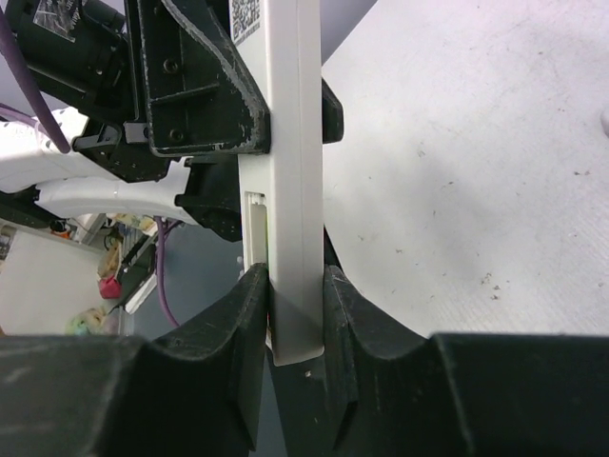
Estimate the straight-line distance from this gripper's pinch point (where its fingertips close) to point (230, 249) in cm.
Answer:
46.1

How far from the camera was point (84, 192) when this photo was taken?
0.421 meters

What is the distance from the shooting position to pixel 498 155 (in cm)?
32.1

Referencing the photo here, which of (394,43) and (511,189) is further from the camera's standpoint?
(394,43)

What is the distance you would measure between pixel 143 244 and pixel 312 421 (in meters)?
0.649

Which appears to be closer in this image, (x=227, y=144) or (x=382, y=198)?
(x=227, y=144)

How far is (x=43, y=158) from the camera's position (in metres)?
0.344

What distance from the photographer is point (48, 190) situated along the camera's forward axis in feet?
1.401

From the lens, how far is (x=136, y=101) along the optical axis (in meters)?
0.180

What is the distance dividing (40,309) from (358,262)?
98.67 inches

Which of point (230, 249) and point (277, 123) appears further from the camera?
point (230, 249)

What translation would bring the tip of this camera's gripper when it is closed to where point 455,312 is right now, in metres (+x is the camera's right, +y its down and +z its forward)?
(0.126, 0.050, 0.151)

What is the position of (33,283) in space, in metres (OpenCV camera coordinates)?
(-1.661, 0.346, 2.289)

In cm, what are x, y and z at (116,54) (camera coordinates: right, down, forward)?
(-11.3, -10.5, 22.6)

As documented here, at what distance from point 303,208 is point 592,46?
1.040ft

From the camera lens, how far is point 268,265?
0.133 metres

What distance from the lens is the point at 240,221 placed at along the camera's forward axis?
0.403 metres

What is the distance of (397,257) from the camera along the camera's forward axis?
361 millimetres

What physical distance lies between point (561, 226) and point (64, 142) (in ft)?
1.257

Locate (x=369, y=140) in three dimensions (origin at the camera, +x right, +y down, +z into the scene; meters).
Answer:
(0.081, -0.104, 0.450)

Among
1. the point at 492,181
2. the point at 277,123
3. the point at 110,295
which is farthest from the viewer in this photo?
the point at 110,295

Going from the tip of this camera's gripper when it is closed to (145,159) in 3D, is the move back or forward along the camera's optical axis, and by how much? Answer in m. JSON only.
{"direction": "forward", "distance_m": 0.148}

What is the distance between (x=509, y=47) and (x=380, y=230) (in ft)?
0.698

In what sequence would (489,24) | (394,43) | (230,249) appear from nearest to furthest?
(489,24)
(394,43)
(230,249)

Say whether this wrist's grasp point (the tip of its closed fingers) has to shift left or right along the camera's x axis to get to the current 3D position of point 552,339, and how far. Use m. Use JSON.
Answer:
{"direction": "right", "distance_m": 0.026}

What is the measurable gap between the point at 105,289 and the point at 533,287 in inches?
95.33

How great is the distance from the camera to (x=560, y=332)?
24.4 centimetres
